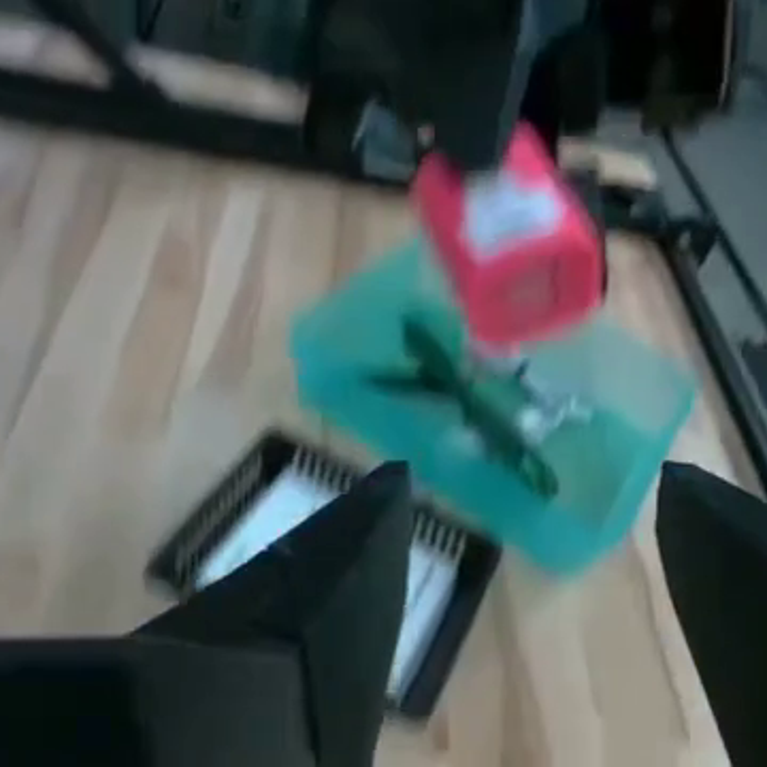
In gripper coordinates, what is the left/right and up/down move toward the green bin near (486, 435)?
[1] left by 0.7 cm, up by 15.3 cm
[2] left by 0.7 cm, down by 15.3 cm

2

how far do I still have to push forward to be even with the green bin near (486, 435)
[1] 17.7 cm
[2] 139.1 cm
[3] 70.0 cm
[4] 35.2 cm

4

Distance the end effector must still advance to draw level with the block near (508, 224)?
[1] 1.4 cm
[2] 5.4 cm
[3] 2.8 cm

2

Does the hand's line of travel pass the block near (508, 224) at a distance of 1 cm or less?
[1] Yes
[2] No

2

